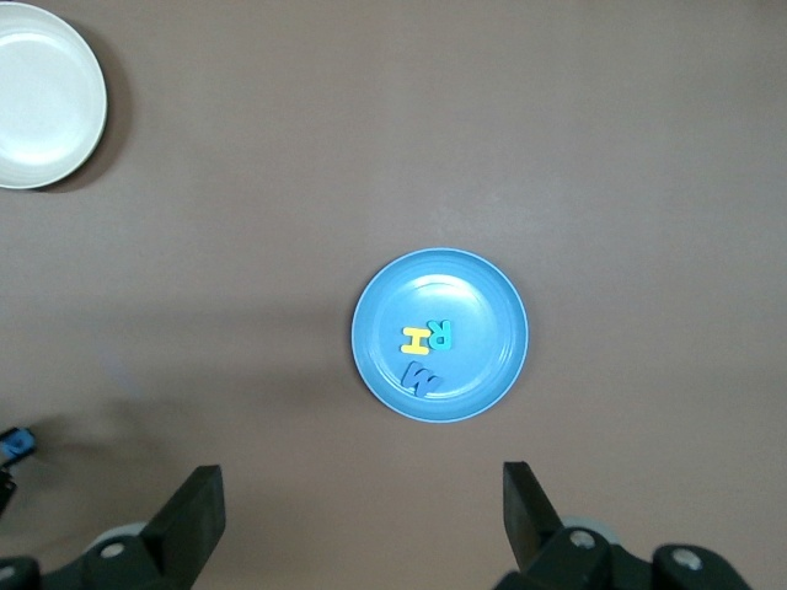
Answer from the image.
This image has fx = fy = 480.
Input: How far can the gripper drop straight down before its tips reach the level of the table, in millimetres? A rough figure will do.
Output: 394 mm.
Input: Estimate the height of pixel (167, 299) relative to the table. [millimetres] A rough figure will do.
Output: 0 mm.
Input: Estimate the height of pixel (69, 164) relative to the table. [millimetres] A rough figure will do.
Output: 17 mm.
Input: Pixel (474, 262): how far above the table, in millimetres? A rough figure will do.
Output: 17 mm.
